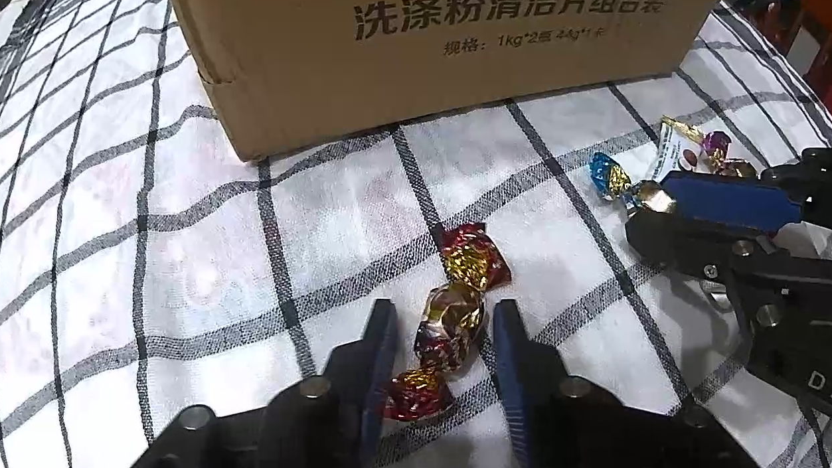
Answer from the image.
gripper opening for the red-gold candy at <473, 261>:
1.8 centimetres
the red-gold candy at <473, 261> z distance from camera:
13.1 centimetres
